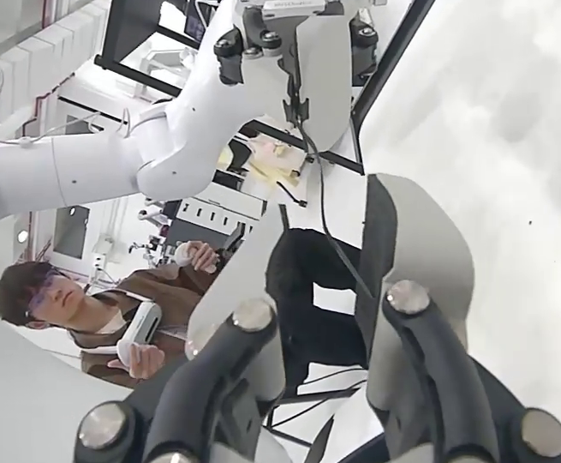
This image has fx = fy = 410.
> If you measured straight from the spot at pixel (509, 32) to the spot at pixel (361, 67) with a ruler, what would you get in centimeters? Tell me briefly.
18.4 centimeters
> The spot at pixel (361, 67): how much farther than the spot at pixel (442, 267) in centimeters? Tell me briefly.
About 13.2 centimeters further away.
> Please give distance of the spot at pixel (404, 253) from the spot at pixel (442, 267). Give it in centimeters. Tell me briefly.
About 0.8 centimeters.
